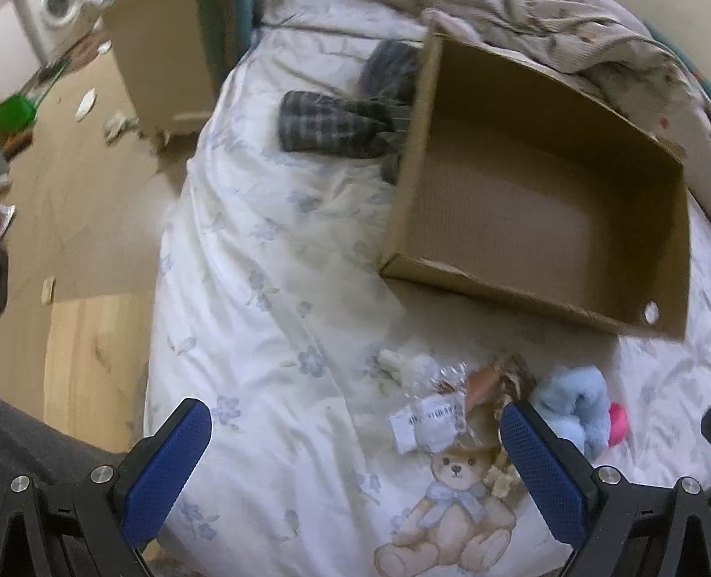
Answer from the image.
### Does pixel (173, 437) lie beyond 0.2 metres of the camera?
No.

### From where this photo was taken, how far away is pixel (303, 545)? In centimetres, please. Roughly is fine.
Relative to the camera, pixel (303, 545) sits at a depth of 19 centimetres.

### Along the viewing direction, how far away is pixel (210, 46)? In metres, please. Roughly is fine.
The range from the camera to pixel (210, 46) is 0.43 metres.

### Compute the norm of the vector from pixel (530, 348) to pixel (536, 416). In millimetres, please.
Pixel (536, 416) lies at a distance from pixel (530, 348) of about 209 millimetres.

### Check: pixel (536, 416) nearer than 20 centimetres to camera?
Yes.

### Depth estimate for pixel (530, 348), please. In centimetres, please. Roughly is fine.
Pixel (530, 348) sits 28 centimetres from the camera.

